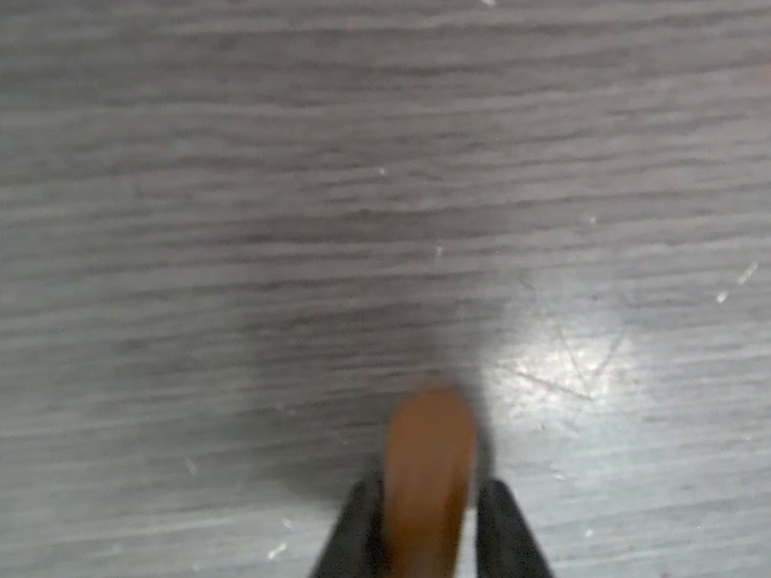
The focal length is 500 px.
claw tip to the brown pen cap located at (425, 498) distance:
0.5 inches
